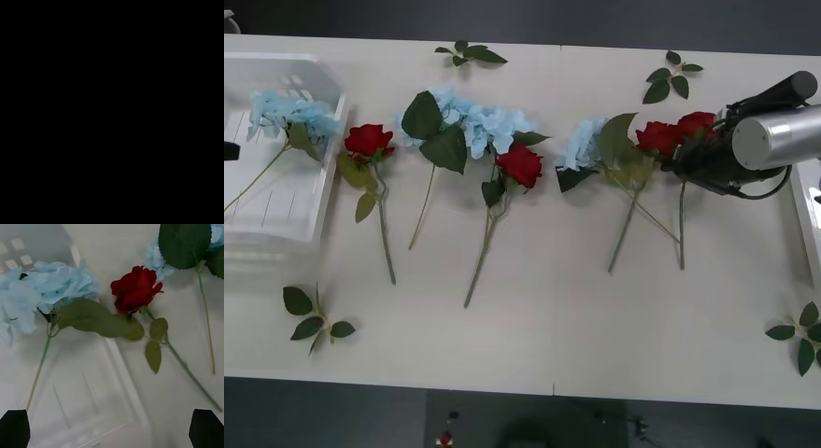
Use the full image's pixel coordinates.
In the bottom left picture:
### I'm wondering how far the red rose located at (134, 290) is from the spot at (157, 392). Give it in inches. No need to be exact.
7 in.

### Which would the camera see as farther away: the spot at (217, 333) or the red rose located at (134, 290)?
The spot at (217, 333).

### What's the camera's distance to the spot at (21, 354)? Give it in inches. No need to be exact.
12 in.

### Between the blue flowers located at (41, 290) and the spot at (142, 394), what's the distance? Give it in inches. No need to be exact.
10 in.

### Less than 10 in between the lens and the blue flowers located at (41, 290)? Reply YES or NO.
YES.

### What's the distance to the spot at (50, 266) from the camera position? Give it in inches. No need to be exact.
10 in.

